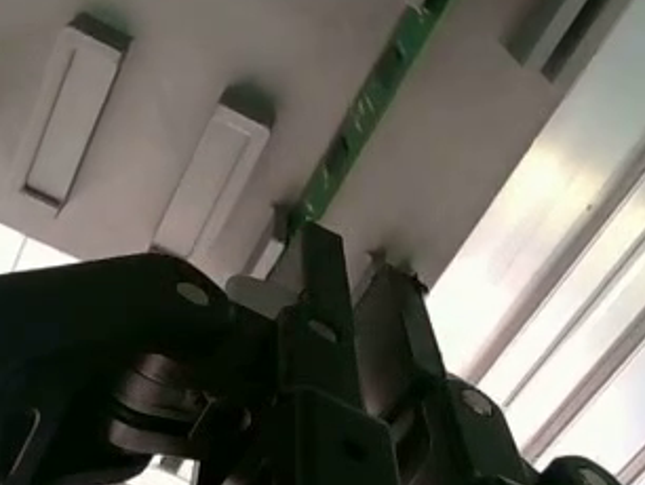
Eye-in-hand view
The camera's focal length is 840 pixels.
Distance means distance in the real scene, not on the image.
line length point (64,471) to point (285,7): 17.2 cm
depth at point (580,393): 30.7 cm
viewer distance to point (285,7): 24.3 cm
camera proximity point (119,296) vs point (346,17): Point (119,296)
